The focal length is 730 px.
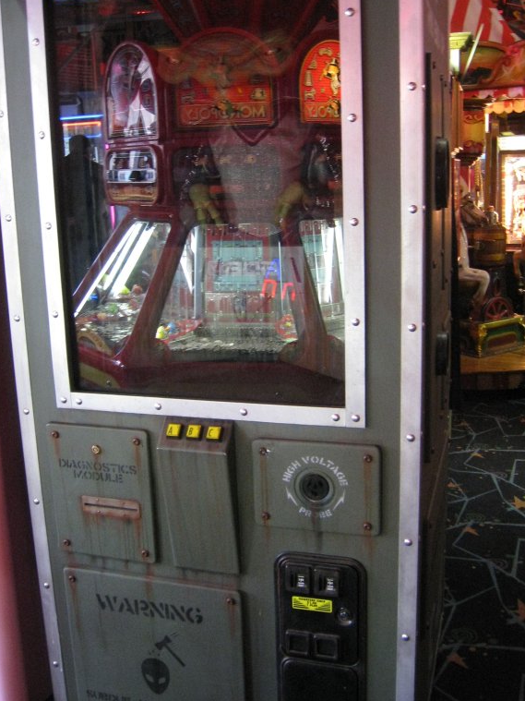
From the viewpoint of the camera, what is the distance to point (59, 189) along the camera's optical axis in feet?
5.42

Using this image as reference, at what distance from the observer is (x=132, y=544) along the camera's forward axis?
177 cm

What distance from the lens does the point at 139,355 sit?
179 centimetres

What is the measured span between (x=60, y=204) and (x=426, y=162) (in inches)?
32.2

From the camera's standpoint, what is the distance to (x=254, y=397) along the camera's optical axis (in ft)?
5.37

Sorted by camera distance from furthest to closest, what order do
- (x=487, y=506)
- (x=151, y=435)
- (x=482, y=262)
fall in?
1. (x=482, y=262)
2. (x=487, y=506)
3. (x=151, y=435)

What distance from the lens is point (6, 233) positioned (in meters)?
1.69

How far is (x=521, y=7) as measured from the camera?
5832 millimetres

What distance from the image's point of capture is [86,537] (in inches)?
71.2

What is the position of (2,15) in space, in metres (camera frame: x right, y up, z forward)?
(-0.57, 0.74, 1.59)

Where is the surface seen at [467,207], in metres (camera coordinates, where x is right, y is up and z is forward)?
(1.70, 1.19, 6.00)

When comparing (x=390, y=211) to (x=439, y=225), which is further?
(x=439, y=225)

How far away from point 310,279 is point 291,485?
1.56 ft

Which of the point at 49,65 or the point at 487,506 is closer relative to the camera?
the point at 49,65

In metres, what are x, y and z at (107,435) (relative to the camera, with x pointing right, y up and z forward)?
(-0.36, -0.20, 1.72)

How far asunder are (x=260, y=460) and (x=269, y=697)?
0.60 m

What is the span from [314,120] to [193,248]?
0.43 m

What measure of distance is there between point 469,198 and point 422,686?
511 centimetres

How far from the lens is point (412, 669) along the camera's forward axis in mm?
1628

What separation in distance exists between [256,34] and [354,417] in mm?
915

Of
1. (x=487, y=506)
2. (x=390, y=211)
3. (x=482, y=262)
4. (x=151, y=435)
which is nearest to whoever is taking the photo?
(x=390, y=211)

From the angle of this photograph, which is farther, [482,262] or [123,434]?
[482,262]

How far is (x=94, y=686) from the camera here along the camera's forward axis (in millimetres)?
1907
